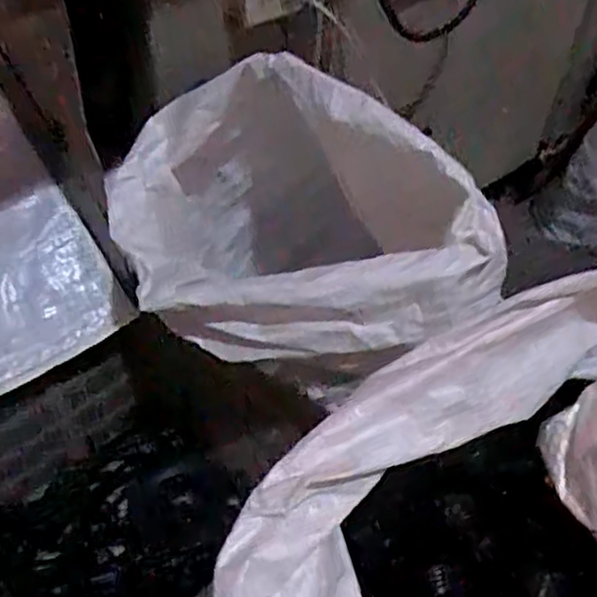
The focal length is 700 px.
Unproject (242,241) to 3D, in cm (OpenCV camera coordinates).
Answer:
(-7.5, -7.7, 94.5)

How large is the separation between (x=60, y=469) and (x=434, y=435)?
636 millimetres

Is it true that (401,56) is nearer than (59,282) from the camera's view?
No

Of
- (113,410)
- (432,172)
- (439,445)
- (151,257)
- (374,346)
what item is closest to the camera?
(439,445)

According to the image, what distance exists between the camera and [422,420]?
501 mm

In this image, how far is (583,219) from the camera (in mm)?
1352

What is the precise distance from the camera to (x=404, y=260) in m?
0.602

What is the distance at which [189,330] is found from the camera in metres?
0.714

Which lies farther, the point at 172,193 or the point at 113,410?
the point at 113,410

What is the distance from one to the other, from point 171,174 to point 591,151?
0.902 metres

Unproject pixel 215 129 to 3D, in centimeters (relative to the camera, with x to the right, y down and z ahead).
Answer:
(-8.8, -18.1, 75.3)

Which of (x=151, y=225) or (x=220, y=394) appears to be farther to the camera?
(x=220, y=394)

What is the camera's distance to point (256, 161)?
2.715ft

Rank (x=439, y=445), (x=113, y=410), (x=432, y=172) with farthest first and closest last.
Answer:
(x=113, y=410)
(x=432, y=172)
(x=439, y=445)

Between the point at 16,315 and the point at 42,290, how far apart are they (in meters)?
0.044

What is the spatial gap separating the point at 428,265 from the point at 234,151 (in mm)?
306

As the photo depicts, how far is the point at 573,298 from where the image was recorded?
0.507 meters

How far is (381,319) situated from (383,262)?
5.5 centimetres

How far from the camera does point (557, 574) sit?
1.734 feet

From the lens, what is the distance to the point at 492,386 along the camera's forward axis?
51.6 cm

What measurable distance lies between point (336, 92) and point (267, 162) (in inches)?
6.84

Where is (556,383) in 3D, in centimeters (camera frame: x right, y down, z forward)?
(20.5, 6.7, 54.6)

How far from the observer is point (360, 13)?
3.068 ft
